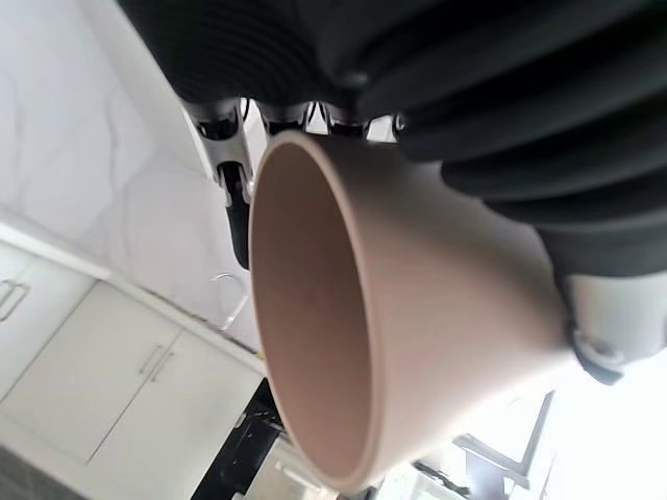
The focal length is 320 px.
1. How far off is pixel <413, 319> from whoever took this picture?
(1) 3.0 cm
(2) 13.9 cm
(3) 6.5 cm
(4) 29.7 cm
(3)
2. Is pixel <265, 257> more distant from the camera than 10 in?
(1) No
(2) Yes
(1)
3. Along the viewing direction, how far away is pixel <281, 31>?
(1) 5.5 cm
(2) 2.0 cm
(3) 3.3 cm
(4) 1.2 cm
(1)
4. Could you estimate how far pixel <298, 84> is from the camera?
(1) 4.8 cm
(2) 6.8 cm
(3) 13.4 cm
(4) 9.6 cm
(2)
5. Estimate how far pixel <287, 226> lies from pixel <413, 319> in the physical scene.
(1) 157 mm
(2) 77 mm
(2)
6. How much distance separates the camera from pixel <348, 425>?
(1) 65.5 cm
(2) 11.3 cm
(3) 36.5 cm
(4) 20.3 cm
(2)
